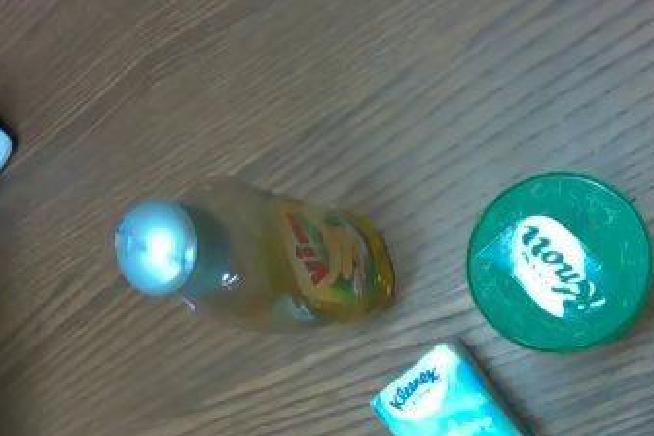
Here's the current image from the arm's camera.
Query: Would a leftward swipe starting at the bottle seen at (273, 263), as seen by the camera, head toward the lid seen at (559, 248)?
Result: no
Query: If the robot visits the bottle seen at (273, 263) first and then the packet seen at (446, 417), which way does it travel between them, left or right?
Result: right
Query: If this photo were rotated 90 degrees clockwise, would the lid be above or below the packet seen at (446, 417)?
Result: below
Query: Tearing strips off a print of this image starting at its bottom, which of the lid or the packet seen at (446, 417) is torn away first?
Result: the packet
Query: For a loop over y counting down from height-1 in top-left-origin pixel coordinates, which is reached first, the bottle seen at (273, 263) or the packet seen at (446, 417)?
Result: the packet
